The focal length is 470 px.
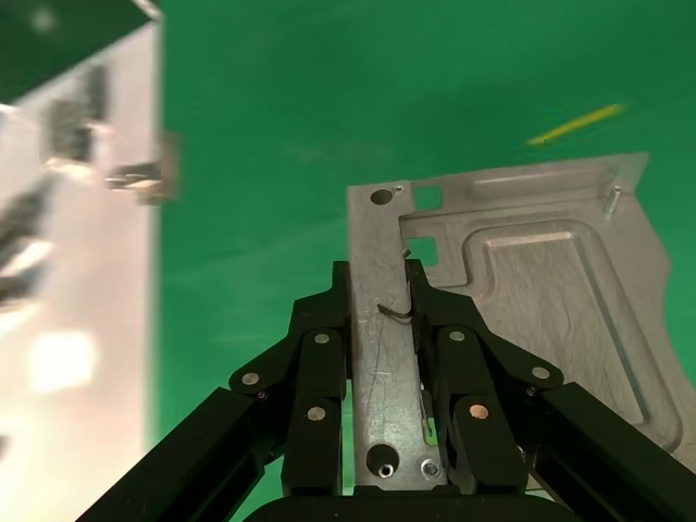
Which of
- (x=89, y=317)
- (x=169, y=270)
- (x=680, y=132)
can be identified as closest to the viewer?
(x=680, y=132)

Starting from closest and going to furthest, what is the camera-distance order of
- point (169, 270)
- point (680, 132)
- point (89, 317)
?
point (680, 132) → point (169, 270) → point (89, 317)

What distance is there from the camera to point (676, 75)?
296 millimetres

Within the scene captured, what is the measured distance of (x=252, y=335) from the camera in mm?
332

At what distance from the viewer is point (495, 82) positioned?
1.096 feet

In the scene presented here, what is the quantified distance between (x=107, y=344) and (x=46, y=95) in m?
0.49

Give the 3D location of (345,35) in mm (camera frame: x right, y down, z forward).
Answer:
(-2, -191, 400)

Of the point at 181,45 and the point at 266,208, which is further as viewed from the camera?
the point at 181,45

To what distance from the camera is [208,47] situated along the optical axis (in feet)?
1.51

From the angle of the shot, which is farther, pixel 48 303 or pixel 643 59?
pixel 48 303

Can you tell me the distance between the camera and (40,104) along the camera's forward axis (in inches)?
30.00

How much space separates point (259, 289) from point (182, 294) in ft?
0.22

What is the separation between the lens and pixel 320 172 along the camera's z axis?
1.186 feet

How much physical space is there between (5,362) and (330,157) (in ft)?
1.69

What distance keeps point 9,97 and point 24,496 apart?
0.66m

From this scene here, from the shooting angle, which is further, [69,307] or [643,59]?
[69,307]

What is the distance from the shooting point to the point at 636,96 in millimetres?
299

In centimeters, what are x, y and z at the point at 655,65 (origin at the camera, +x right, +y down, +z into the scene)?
(19.6, -12.5, 30.2)

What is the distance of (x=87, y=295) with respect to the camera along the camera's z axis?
56.7 centimetres

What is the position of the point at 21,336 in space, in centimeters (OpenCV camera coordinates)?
(-41.3, 9.6, 58.9)

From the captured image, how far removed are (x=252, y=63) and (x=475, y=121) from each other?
218mm

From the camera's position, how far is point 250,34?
1.456ft

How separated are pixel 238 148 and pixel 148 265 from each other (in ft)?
0.74
